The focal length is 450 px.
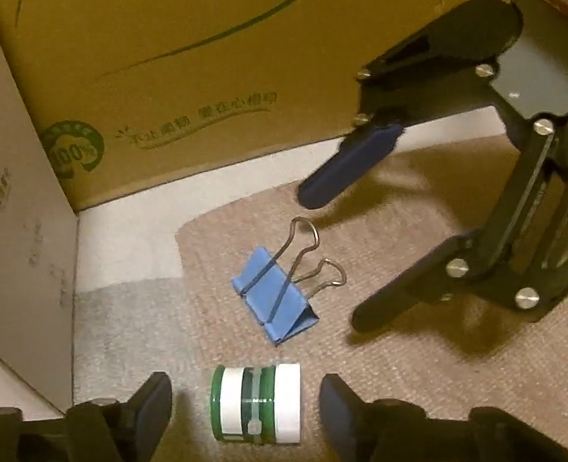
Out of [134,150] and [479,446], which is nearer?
[479,446]

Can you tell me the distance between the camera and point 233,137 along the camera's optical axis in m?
0.265

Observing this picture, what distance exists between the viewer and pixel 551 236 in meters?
0.132

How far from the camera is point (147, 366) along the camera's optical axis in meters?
0.188

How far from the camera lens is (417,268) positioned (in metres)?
0.162

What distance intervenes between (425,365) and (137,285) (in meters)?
0.144

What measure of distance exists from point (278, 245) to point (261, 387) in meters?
0.095

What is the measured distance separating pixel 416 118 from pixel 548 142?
0.067 m

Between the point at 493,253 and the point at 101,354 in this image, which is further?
the point at 101,354

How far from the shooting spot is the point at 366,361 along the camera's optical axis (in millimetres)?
188

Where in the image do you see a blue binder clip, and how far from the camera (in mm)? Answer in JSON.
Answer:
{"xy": [275, 297], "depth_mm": 202}

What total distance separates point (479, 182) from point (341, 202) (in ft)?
0.304

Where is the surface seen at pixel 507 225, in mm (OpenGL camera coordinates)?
(77, 3, -142)

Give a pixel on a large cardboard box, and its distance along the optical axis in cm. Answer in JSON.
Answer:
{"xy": [199, 40], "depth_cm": 21.4}

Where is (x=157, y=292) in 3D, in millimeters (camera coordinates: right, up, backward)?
(-62, -30, -215)

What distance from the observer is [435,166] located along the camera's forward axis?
0.905 ft

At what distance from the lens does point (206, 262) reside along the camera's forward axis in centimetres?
22.7

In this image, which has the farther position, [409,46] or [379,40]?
[379,40]

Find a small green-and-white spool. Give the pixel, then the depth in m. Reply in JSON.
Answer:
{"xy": [257, 404], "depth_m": 0.148}

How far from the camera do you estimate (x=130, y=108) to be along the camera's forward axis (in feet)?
0.743
